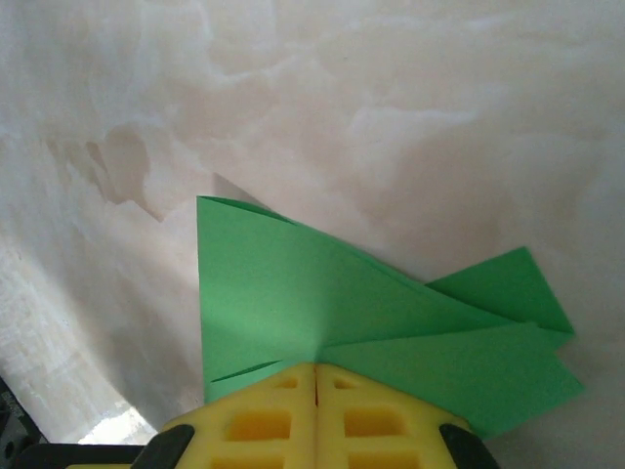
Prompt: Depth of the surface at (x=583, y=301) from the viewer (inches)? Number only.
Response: 2.2

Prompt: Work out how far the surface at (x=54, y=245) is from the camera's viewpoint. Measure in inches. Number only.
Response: 7.3

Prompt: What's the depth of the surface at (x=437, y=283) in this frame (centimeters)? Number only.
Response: 6.8

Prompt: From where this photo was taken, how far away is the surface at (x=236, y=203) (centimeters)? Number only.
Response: 9.3

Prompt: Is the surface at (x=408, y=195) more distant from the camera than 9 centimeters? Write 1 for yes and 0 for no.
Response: 0

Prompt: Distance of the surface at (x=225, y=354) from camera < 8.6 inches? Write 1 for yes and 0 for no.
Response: 1

